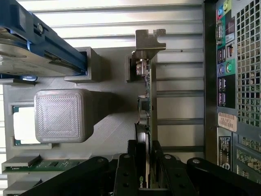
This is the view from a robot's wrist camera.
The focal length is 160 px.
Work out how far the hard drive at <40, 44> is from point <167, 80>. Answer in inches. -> 6.6 in.
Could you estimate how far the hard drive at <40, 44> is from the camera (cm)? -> 10.2 cm.
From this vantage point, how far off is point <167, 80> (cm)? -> 22.6 cm.
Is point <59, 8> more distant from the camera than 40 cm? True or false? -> False.
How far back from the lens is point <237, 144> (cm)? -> 19.8 cm.
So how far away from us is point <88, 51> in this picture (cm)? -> 18.4 cm.
